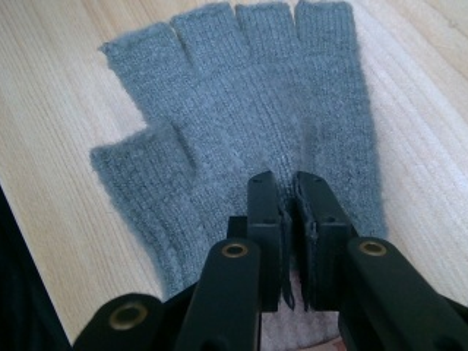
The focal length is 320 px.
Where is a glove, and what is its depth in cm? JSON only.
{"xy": [240, 94], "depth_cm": 9.7}
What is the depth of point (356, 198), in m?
0.102
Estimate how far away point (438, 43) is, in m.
0.150
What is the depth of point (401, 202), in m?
0.142
